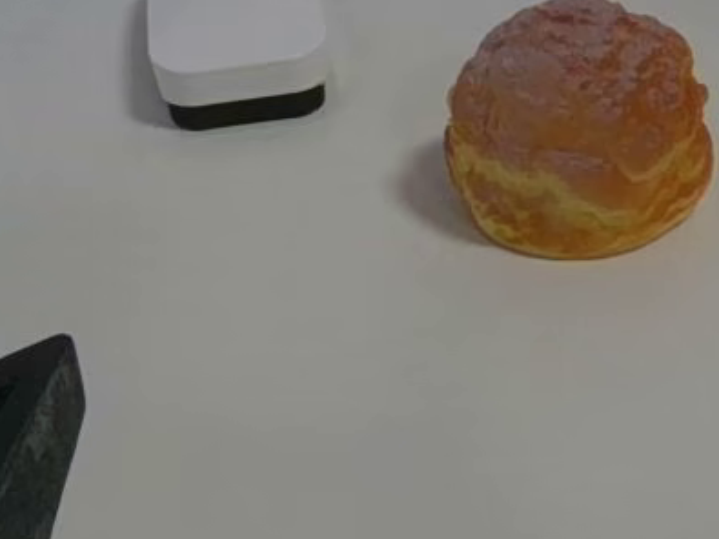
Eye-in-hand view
the bun near column 579, row 126 distance to camera (centimetres) = 31
block visible = Y
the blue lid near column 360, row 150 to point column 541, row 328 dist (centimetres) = not visible
